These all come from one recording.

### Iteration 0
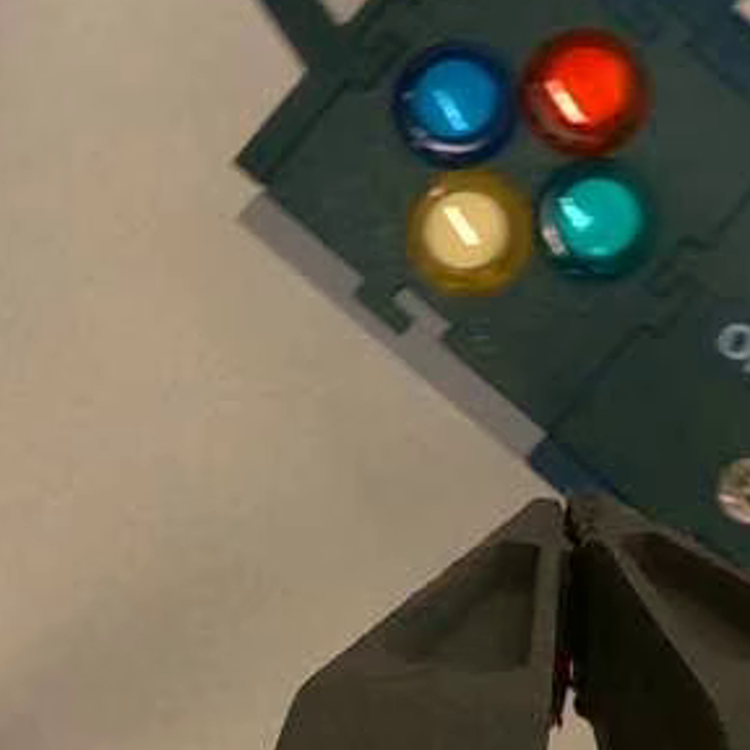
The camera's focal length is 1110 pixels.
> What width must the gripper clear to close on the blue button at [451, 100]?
1.1 inches

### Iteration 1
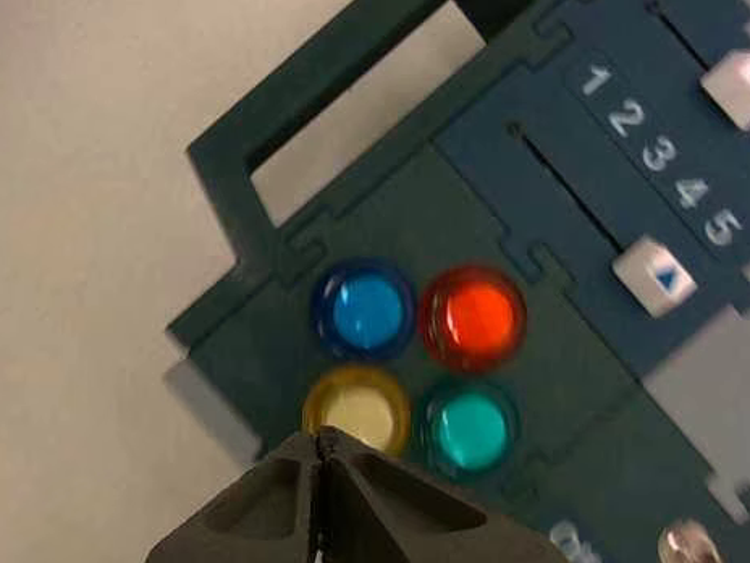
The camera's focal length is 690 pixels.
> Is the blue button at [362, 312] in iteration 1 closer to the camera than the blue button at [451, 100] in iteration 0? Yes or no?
Yes
